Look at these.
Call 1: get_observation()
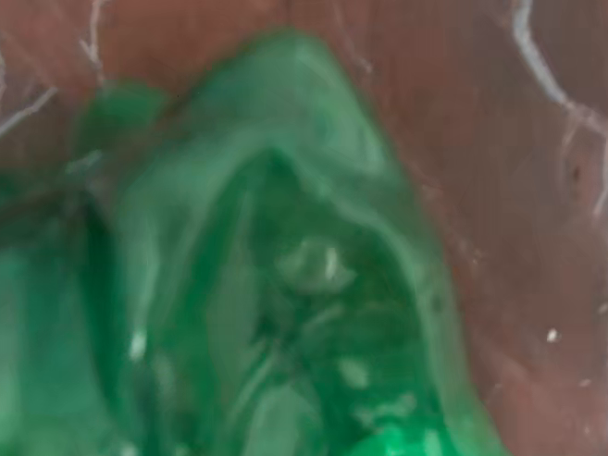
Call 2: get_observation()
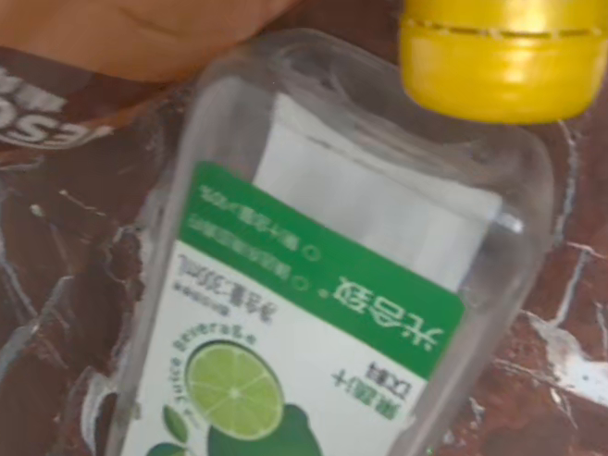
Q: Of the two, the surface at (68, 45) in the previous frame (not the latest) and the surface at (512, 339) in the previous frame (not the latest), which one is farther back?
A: The surface at (512, 339) in the previous frame (not the latest).
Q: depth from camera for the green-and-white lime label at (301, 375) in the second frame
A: Roughly 119 mm.
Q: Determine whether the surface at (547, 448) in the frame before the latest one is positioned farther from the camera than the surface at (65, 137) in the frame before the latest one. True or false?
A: True.
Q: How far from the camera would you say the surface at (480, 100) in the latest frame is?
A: Roughly 86 mm.
